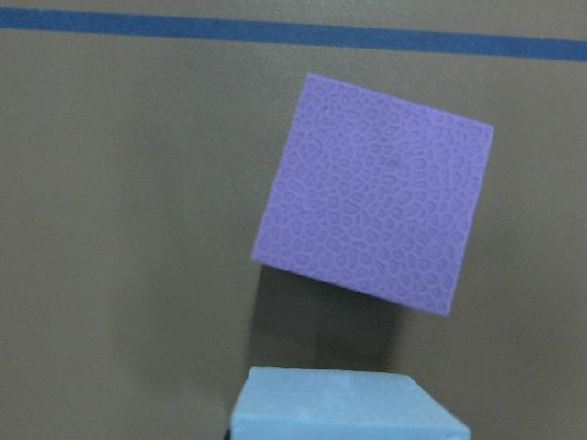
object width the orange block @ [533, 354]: Can't see any orange block
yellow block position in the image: Yellow block not visible
purple block (x, y): [376, 192]
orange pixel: Not in view
blue block (x, y): [344, 407]
